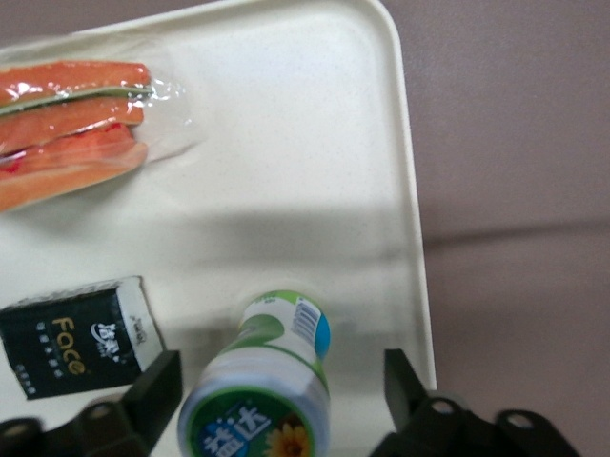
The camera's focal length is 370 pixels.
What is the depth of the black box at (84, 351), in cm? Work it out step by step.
True size ≈ 5.3 cm
Edge pixels: (70, 292), (94, 391)
Size in pixels = √((94 − 70)² + (391 − 292)²) = 102 px
Depth = focal length × true size ÷ size in pixels = 370 × 5.3 ÷ 102 = 19.2 cm
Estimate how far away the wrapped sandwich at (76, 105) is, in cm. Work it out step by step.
True size ≈ 5.2 cm
Edge pixels: (76, 61), (76, 188)
Size in pixels = 188 − 61 = 127 px
Depth = focal length × true size ÷ size in pixels = 370 × 5.2 ÷ 127 = 15.1 cm
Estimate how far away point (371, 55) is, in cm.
17.3
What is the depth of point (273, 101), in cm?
18.2
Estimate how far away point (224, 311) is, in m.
0.21
